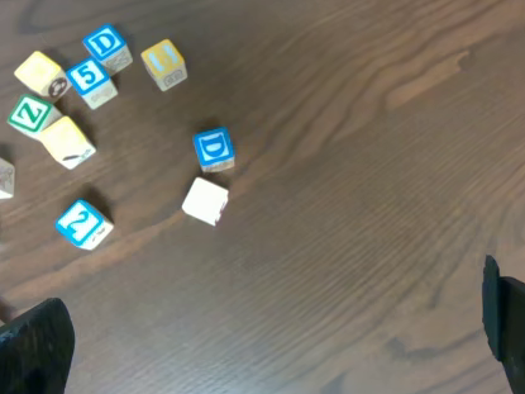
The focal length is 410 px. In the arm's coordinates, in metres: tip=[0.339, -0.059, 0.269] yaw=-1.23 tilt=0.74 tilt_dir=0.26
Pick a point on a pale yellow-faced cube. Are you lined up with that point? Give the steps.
Pale yellow-faced cube: pixel (165, 65)
Going straight down, the gripper lands at: (245, 314)
Offset right in the image: about -0.084 m
Offset up in the image: about 0.225 m
Image right, in the arm's axes = (cos(yaw), sin(yaw)) = (cos(-1.23), sin(-1.23)) = (0.334, -0.942)
Image up, in the arm's axes = (-sin(yaw), cos(yaw)) = (0.942, 0.334)
Move = offset right * image right + offset up * image up = -0.084 * (0.334, -0.942) + 0.225 * (0.942, 0.334) = (0.184, 0.154) m
Goal = tip + move = (0.339, -0.059) + (0.184, 0.154) = (0.523, 0.095) m
Length of the move = sqrt(0.184^2 + 0.154^2) = 0.240 m
Lined up (within 0.02 m)? 0.240 >= 0.02, so no
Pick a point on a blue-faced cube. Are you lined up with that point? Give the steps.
Blue-faced cube: pixel (84, 224)
Going straight down, the gripper lands at: (245, 314)
Offset right in the image: about -0.138 m
Offset up in the image: about 0.070 m
Image right, in the arm's axes = (cos(yaw), sin(yaw)) = (cos(-1.23), sin(-1.23)) = (0.334, -0.942)
Image up, in the arm's axes = (-sin(yaw), cos(yaw)) = (0.942, 0.334)
Move = offset right * image right + offset up * image up = -0.138 * (0.334, -0.942) + 0.070 * (0.942, 0.334) = (0.020, 0.153) m
Goal = tip + move = (0.339, -0.059) + (0.020, 0.153) = (0.359, 0.094) m
Length of the move = sqrt(0.020^2 + 0.153^2) = 0.154 m
Lined up (within 0.02 m)? 0.154 >= 0.02, so no
